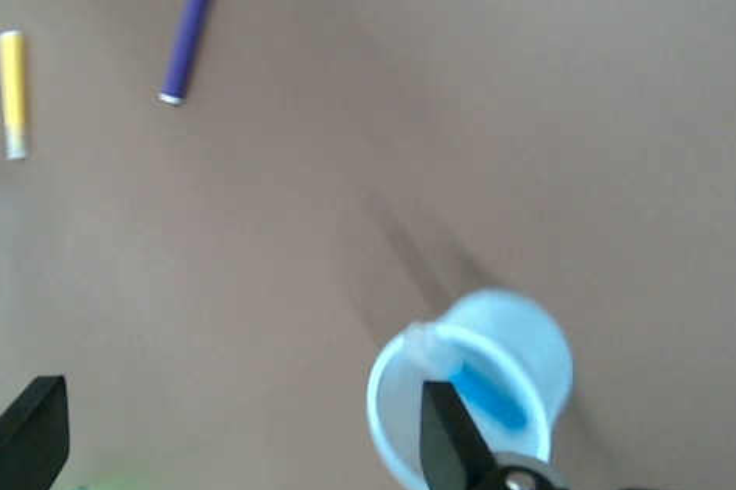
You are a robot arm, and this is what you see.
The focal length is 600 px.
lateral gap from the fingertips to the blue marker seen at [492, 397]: 116mm right
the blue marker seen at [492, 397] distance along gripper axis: 136mm
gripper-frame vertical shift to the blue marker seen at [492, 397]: 71mm down
